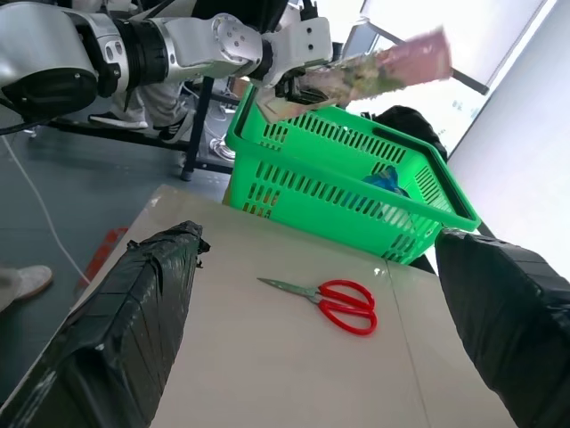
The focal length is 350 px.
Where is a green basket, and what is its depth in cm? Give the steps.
Pixel: (356, 192)
Opposite edges: (227, 138), (480, 223)
Size in pixels = √((480 − 227)² + (223 − 138)²) = 267 px
Real size ≈ 37.2 cm
Depth = focal length × real size / size in pixels = 350 × 37.2 / 267 = 48.8 cm
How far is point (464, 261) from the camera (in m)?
0.085
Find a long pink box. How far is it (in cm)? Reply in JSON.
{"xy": [384, 65], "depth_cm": 40.5}
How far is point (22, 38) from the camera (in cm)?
23.0
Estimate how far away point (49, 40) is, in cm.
23.8
